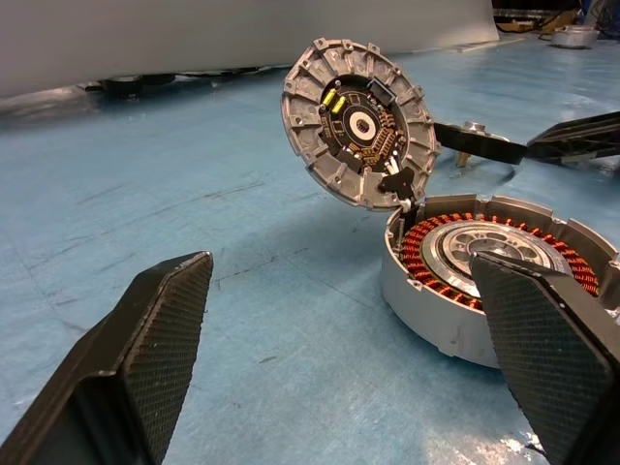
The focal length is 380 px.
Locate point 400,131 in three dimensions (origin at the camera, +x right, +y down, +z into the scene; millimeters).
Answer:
(49, -56, 205)

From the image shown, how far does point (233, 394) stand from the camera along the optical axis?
13.9 cm

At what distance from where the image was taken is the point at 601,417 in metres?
0.060

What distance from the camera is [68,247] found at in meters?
0.220

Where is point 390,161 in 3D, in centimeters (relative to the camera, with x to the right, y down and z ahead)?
(4.2, -3.8, 19.6)

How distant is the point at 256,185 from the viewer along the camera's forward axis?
284 mm

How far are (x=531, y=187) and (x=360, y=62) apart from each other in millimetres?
171

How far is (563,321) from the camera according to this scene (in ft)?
0.224

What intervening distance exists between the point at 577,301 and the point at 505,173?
0.262m

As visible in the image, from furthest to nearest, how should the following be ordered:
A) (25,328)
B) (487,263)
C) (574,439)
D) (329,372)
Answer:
(25,328) > (329,372) > (487,263) > (574,439)

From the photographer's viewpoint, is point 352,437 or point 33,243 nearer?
point 352,437

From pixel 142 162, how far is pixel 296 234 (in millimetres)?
175

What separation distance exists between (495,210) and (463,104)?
1.081ft

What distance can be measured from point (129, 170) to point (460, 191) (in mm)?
258

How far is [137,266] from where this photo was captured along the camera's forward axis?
204 mm

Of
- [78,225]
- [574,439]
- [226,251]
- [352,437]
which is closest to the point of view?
[574,439]

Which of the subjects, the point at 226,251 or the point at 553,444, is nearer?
the point at 553,444

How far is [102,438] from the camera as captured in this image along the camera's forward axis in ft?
0.198

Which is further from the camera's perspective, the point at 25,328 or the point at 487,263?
the point at 25,328

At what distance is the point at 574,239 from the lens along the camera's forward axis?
6.72 inches

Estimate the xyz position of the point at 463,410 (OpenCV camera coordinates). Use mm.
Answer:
(54, 61, 132)

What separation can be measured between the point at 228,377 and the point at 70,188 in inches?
8.75

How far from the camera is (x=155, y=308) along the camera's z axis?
72 mm
